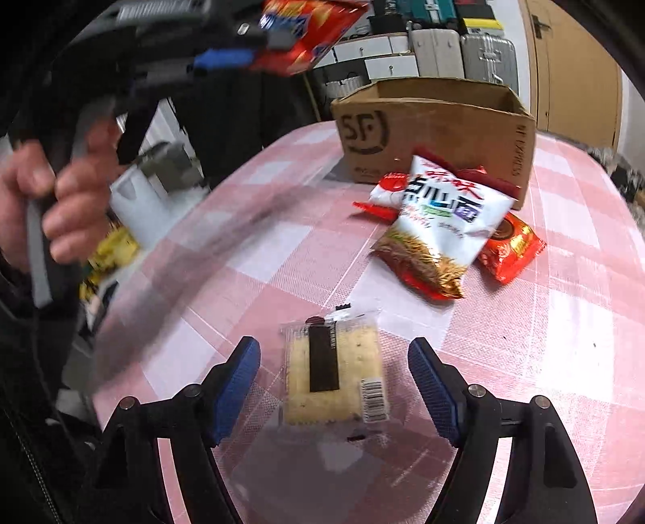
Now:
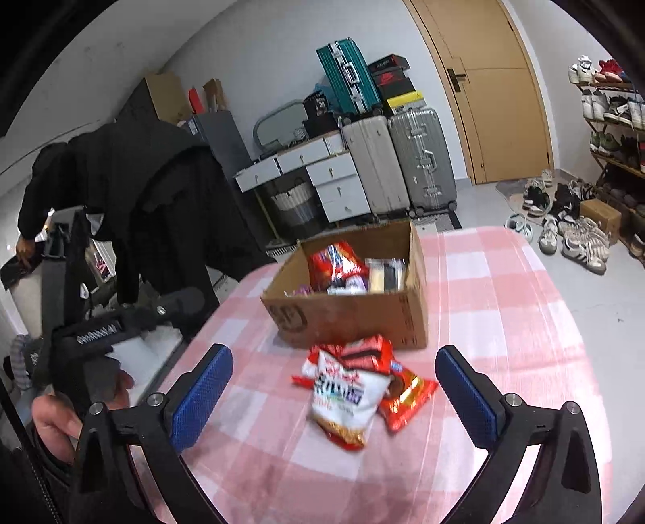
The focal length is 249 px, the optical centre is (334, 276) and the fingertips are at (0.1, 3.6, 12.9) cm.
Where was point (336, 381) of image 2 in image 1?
[441, 186]
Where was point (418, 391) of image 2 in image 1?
[526, 243]
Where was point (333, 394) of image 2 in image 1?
[435, 205]
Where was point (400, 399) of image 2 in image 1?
[511, 244]
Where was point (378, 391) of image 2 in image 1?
[497, 214]
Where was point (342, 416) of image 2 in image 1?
[443, 238]
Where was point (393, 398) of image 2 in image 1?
[502, 240]
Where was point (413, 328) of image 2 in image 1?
[519, 173]
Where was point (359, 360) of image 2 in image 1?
[469, 174]
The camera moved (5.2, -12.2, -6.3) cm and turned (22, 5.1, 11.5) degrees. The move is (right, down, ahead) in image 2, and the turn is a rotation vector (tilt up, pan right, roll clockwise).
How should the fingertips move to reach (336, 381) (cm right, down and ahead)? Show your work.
In image 1: (441, 186)
Lens distortion: too large to triangulate
Depth ≈ 25.2 cm
Right of the camera ≈ 0.2 cm
Down from the camera ≈ 11.3 cm
Offset = (right, down, depth) - fingertips = (0.2, 11.3, 25.2) - (0.1, 3.6, 12.9) = (0.1, 7.7, 12.3) cm
Between the fingers? no
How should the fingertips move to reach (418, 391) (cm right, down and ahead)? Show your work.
In image 1: (526, 243)
Lens distortion: too large to triangulate
Depth ≈ 24.2 cm
Right of the camera ≈ 9.3 cm
Down from the camera ≈ 12.6 cm
Offset = (right, down, depth) - fingertips = (9.3, 12.6, 24.2) - (0.1, 3.6, 12.9) = (9.2, 9.0, 11.3) cm
Between the fingers? no
